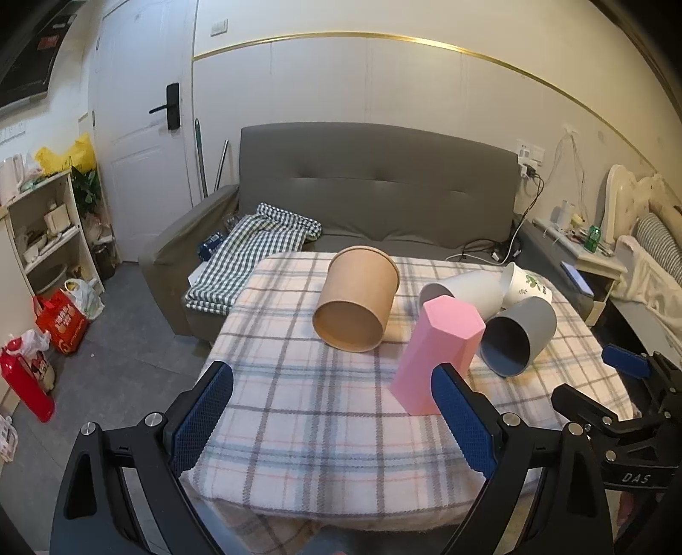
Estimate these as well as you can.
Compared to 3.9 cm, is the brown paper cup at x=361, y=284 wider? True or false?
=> true
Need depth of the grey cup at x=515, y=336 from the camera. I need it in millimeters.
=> ~273 mm
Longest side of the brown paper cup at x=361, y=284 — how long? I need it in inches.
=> ~4.6 in
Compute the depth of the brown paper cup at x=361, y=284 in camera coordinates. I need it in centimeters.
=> ~25.2 cm
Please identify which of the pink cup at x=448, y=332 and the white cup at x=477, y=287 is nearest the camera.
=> the pink cup
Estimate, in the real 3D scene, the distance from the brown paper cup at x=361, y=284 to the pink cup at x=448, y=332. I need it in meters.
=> ~0.105 m
